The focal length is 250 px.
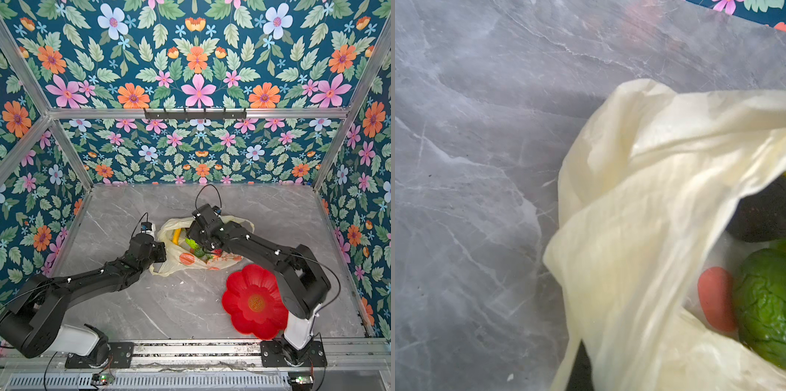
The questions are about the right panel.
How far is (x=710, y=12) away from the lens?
367mm

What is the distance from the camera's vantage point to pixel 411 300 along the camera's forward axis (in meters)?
0.145

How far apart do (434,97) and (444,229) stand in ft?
0.335

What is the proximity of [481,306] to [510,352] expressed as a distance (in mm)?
30

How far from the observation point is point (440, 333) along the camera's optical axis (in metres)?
0.142

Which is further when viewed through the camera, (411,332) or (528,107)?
(528,107)

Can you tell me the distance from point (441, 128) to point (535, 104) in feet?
0.244

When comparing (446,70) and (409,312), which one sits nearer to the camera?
(409,312)

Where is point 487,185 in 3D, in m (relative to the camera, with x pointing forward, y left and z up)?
(0.181, 0.073, 0.006)

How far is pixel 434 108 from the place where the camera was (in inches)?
7.69

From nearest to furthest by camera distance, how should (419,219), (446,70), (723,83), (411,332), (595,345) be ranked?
(595,345) < (411,332) < (419,219) < (446,70) < (723,83)

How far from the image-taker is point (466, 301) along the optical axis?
0.151 metres

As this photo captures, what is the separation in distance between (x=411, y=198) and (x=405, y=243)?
28mm

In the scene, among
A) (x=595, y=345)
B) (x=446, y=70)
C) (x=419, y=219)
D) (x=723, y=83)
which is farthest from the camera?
(x=723, y=83)

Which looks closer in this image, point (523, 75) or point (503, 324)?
point (503, 324)

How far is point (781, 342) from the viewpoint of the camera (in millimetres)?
140

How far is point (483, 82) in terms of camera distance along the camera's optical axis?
21.5 cm

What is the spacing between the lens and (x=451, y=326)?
14.5cm

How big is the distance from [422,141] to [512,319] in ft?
0.436

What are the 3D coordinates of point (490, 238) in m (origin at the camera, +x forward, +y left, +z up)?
(0.168, 0.066, -0.027)

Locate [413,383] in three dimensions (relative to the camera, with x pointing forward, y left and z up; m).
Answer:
(0.132, 0.092, -0.092)

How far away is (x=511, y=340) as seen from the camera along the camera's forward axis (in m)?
0.149

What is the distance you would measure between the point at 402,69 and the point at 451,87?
37 mm
